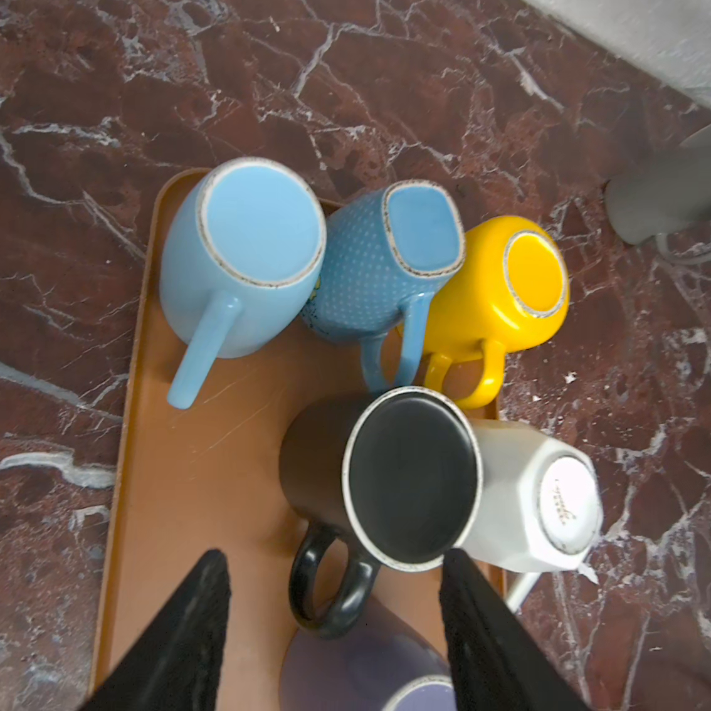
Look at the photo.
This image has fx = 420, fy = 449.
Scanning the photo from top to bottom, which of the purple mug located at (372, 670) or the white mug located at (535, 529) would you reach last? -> the purple mug
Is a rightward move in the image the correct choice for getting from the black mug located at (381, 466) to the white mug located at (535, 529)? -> yes
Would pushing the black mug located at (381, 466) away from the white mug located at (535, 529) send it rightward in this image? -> no
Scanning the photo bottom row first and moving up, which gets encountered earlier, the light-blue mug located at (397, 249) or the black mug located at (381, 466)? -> the black mug
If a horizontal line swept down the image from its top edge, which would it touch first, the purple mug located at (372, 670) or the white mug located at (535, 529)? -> the white mug
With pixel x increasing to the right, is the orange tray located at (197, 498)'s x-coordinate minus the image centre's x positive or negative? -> negative
